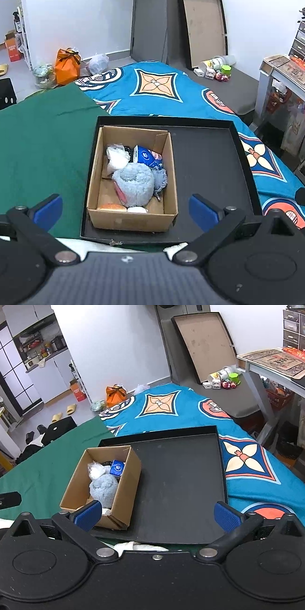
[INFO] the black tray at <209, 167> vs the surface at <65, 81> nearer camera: The black tray at <209, 167>
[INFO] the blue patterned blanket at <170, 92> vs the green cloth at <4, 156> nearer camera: The green cloth
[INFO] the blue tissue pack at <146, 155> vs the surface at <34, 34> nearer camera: The blue tissue pack at <146, 155>
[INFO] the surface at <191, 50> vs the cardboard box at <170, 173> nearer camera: The cardboard box at <170, 173>
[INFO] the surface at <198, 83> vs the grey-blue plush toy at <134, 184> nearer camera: The grey-blue plush toy at <134, 184>
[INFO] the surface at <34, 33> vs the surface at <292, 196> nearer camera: The surface at <292, 196>
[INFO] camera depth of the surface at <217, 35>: 0.990 meters
